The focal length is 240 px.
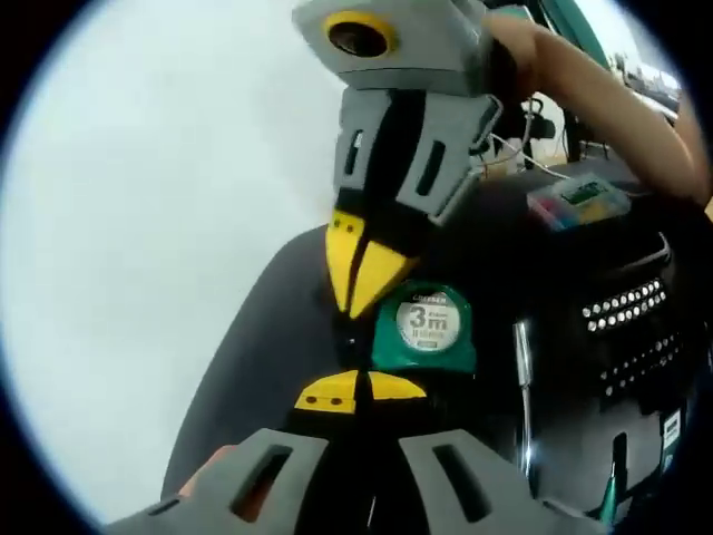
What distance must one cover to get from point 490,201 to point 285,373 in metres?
0.260

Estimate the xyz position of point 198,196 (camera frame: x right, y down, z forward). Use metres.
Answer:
(-0.246, -0.107, 0.283)

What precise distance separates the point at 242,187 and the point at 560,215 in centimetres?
44.8

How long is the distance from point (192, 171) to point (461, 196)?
370mm

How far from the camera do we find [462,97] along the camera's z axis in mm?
76

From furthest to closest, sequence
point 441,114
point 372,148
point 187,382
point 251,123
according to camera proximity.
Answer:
point 251,123, point 187,382, point 372,148, point 441,114

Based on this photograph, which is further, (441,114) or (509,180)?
(509,180)

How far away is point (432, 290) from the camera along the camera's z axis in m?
0.131

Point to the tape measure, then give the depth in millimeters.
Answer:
(427, 329), 117 millimeters

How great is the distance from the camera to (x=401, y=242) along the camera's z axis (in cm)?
10.6

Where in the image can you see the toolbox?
[578,369]

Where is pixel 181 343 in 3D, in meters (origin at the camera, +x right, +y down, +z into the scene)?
(-0.235, 0.099, 0.229)

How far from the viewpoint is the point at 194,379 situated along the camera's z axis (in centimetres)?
22.9

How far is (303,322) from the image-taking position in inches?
8.41

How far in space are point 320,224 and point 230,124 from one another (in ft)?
1.023

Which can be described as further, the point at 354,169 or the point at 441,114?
the point at 354,169

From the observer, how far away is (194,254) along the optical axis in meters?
0.272

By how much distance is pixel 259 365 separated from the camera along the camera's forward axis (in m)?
0.198

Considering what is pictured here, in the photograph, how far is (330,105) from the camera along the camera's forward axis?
674mm
